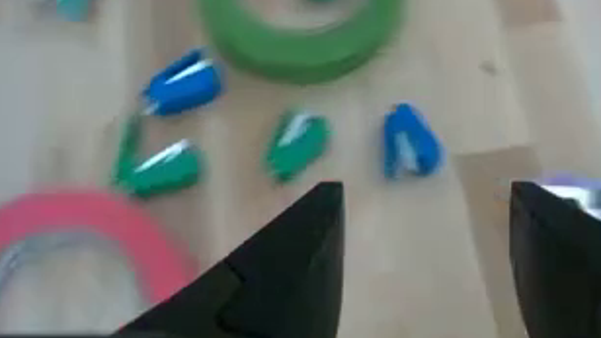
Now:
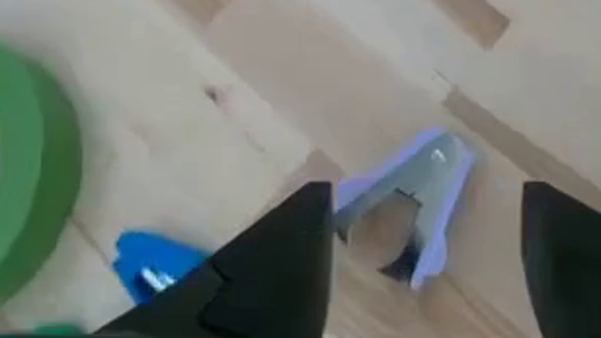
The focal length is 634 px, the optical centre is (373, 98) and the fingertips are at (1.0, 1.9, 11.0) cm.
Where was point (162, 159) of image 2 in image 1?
[437, 79]
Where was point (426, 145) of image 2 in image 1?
[599, 189]
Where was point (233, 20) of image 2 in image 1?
[526, 39]
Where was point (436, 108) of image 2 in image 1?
out of view
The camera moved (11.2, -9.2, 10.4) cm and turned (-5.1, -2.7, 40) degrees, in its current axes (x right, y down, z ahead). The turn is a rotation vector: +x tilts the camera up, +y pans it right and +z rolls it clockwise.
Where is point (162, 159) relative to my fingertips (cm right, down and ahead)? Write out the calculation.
Match in image 1: (437, 79)
Lens distortion: small
Corrected for the turn = (437, 79) rotated by (5.1, 2.7, -40) degrees = (419, -21)
Parallax in x = 419 − 162 = 257 px
Pixels from centre = 419 − 373 = 46 px
Depth = (focal length × move right − pixels from centre × move ahead) ÷ parallax = (634 × 11.2 − 46 × 10.4) ÷ 257 = (7100.8 − 478.4) ÷ 257 = 6622.4 ÷ 257 = 25.8 cm
Right of the camera = (x − centre x) × depth ÷ focal length = (162 − 373) × 25.8 ÷ 634 = -8.6 cm
Down from the camera = (y − centre y) × depth ÷ focal length = (159 − 98) × 25.8 ÷ 634 = 2.5 cm
Offset = (right, down, depth) − fingertips = (-8.6, 2.5, 25.8) − (1.0, 1.9, 11.0) = (-9.6, 0.6, 14.8) cm
Between the fingers? no
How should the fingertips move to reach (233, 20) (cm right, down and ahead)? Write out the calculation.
Match in image 1: (526, 39)
Lens distortion: small
Corrected for the turn = (526, 39) rotated by (5.1, 2.7, -40) degrees = (463, -113)
Parallax in x = 463 − 233 = 230 px
Pixels from centre = 463 − 373 = 90 px
Depth = (focal length × move right − pixels from centre × move ahead) ÷ parallax = (634 × 11.2 − 90 × 10.4) ÷ 230 = (7100.8 − 936) ÷ 230 = 6164.8 ÷ 230 = 26.8 cm
Right of the camera = (x − centre x) × depth ÷ focal length = (233 − 373) × 26.8 ÷ 634 = -5.9 cm
Down from the camera = (y − centre y) × depth ÷ focal length = (20 − 98) × 26.8 ÷ 634 = -3.3 cm
Offset = (right, down, depth) − fingertips = (-5.9, -3.3, 26.8) − (1.0, 1.9, 11.0) = (-6.9, -5.2, 15.8) cm
Between the fingers? no
